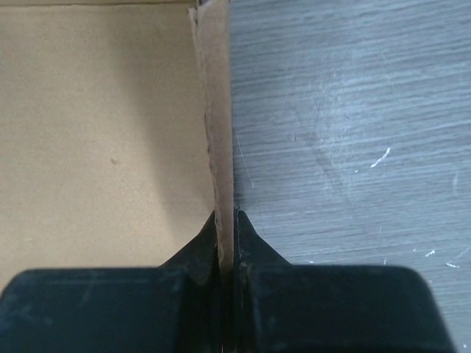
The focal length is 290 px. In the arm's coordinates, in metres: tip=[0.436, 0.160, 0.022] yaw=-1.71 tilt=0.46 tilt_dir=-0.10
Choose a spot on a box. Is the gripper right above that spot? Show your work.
Box: pixel (110, 93)
Spot straight below the gripper: (227, 206)
Error right in the image ≈ -0.054 m
Error up in the image ≈ 0.059 m
Image right, in the arm's axes = (cos(yaw), sin(yaw)) = (cos(-1.71), sin(-1.71)) = (-0.139, -0.990)
Image up, in the arm's axes = (-sin(yaw), cos(yaw)) = (0.990, -0.139)
Move = error right · image right + error up · image up = -0.054 · (-0.139, -0.990) + 0.059 · (0.990, -0.139) = (0.066, 0.045) m
Goal = tip + move = (0.436, 0.160) + (0.066, 0.045) = (0.502, 0.205) m
Length of the move = √(0.066² + 0.045²) = 0.080 m
Lined up (within 0.02 m)? 0.080 ≥ 0.02, so no
